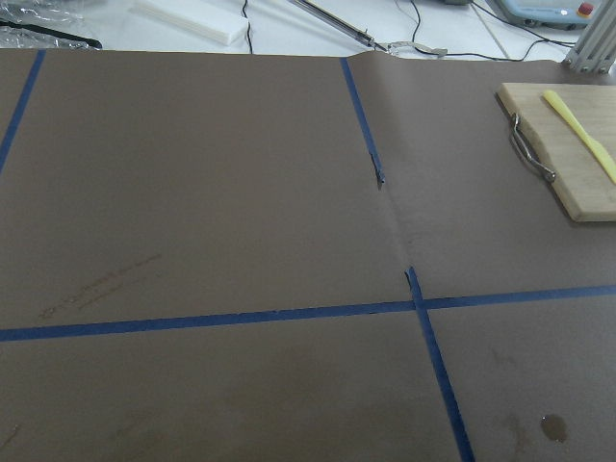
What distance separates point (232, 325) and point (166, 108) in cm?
29.7

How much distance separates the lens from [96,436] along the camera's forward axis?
1.049ft

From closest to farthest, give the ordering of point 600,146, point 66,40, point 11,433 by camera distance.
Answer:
1. point 11,433
2. point 600,146
3. point 66,40

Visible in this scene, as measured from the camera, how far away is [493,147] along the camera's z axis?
22.35 inches

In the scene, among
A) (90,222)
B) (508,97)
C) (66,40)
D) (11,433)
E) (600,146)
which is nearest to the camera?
(11,433)

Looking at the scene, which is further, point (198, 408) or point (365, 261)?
point (365, 261)

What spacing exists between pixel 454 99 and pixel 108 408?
0.55 metres

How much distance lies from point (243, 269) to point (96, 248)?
0.444 feet

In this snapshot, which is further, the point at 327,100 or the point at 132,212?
the point at 327,100

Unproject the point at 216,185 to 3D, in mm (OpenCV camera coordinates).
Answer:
(-98, -51, 475)

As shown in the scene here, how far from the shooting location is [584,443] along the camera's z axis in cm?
35.8

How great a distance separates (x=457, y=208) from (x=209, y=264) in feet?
0.91

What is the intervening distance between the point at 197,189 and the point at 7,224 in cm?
17.7

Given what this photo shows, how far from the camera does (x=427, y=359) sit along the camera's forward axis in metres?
0.39

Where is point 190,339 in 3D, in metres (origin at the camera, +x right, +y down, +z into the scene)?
(-0.098, 0.088, 0.371)

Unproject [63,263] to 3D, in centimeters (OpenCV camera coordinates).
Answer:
(-21.9, 2.7, 39.9)

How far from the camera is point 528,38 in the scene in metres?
0.97

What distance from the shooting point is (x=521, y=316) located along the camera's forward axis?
423 mm

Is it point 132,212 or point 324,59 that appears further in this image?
point 324,59

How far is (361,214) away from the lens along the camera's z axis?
0.47 meters

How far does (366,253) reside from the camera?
1.460ft

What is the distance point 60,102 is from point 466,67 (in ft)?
1.82

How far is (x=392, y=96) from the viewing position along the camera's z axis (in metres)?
0.61
